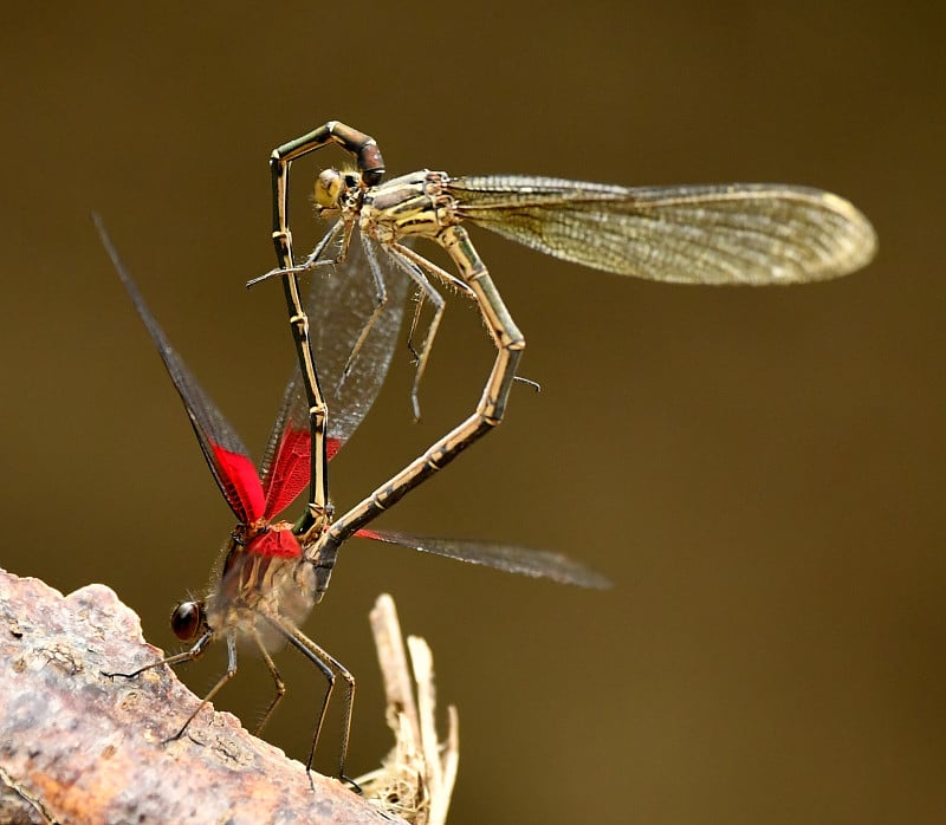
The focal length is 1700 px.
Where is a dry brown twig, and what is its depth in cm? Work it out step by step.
Pixel: (412, 728)
Endpoints: (386, 593), (423, 823)
Apparent size = √((423 - 386)² + (823 - 593)²) = 233 px
Actual size ≈ 1.7 cm
Distance from the camera = focal length · actual size / apparent size = 1700 · 1.7 / 233 = 12.4 cm
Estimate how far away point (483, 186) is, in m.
0.109
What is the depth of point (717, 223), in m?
0.108
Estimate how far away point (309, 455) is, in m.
0.113
